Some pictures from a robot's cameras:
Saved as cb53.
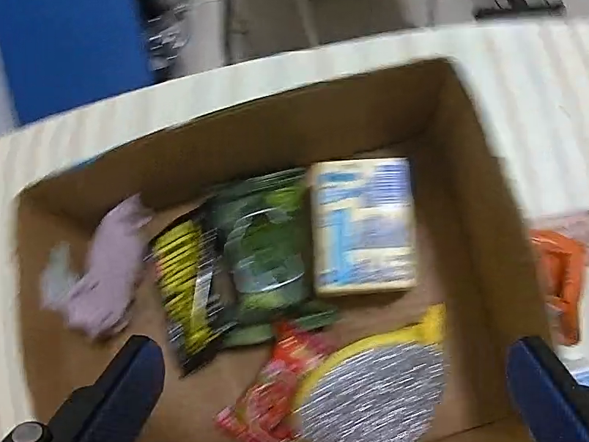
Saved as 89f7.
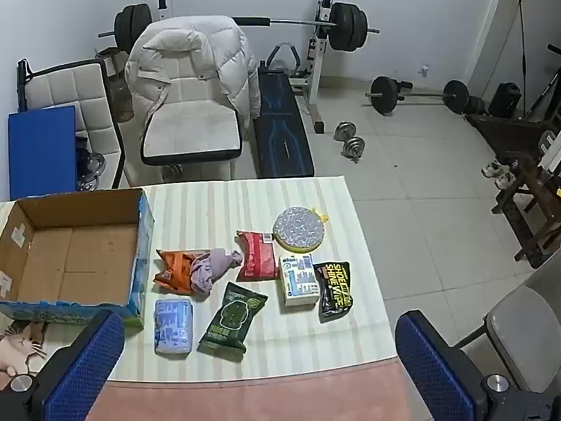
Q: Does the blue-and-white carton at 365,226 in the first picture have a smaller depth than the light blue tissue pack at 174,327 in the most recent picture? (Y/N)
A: Y
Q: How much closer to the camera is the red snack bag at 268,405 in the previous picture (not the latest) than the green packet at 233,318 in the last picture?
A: 0.23 m
